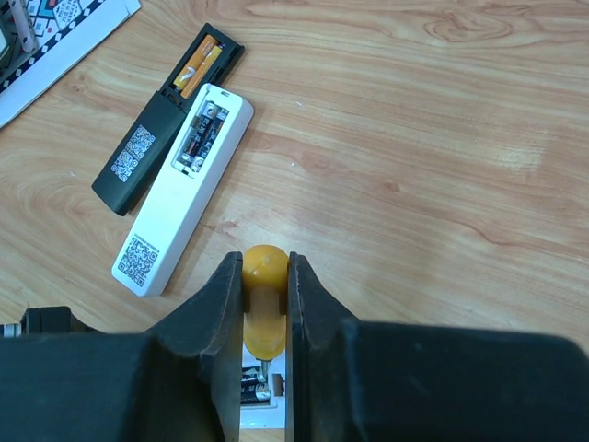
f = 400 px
Going by depth from the camera, is the point at (110,63) the nearer one relative to the point at (423,411)? Write 1 for yes and 0 for no. 0
How far from the camera would you say the point at (104,29) is? ~320 mm.
For the point at (1,169) and the point at (131,220), which is farther from the camera? The point at (1,169).
what is distance of the point at (146,184) to the camera ~282 mm.
how far between the point at (131,220) and the point at (1,169) ~164 mm.
